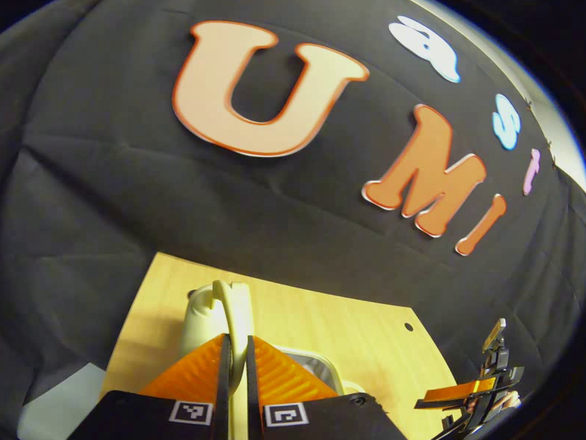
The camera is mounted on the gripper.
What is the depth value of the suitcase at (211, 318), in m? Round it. 0.20 metres.
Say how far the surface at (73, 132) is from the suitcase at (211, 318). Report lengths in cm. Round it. 53 centimetres.
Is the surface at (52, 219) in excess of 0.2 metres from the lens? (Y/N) Y.
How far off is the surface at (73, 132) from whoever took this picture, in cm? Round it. 32 centimetres.
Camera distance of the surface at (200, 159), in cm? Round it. 47 centimetres.
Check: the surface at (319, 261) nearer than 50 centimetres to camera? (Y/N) N.
